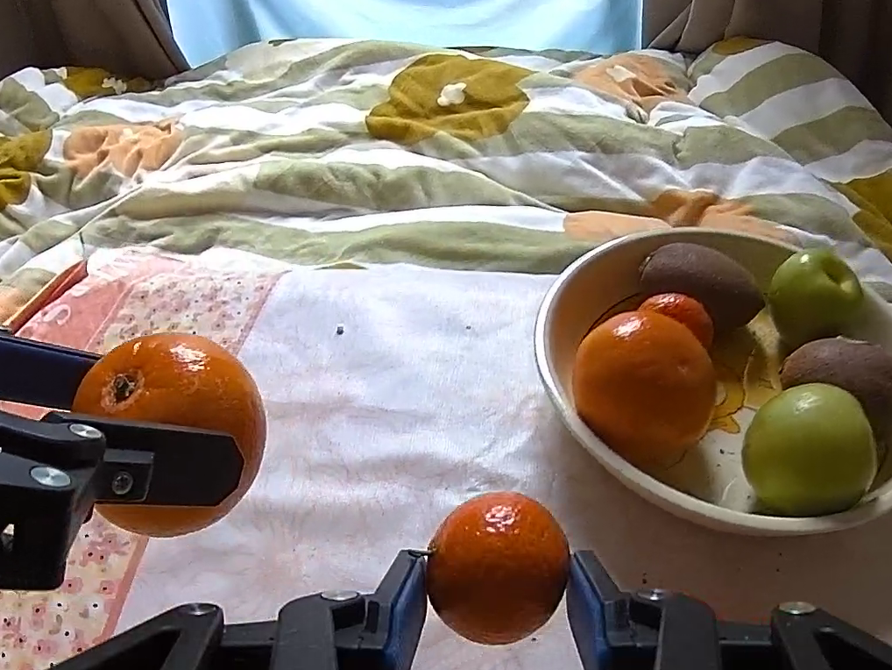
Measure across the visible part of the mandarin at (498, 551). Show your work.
Real size ≈ 3.4 cm
Edges: (498, 492), (498, 645)
Apparent size = 645 - 492 = 153 px
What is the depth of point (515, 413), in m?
0.308
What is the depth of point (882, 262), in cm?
67.2
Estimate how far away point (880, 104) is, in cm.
113.0
